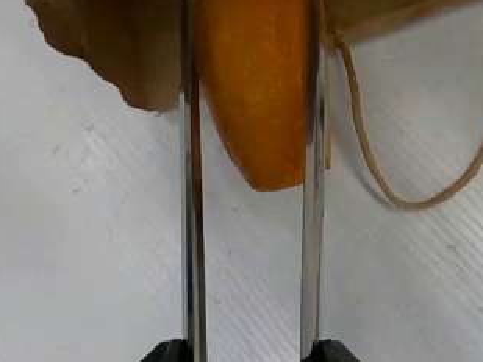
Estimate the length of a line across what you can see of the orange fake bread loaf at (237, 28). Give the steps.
Real size: about 3.5 cm
Endpoints: (194, 31), (308, 24)
Size in the image = sqrt((308 - 194)^2 + (31 - 24)^2) = 114 px
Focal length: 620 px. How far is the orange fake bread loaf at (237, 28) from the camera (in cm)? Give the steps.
Distance = focal length * real size / size in the image = 620 * 3.5 / 114 = 19.0 cm
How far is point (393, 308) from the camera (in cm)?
27.6
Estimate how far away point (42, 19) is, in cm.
19.0
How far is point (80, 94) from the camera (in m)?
0.31
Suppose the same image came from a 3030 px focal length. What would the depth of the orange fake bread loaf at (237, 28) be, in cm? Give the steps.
Distance = focal length * real size / size in the image = 3030 * 3.5 / 114 = 93.0 cm
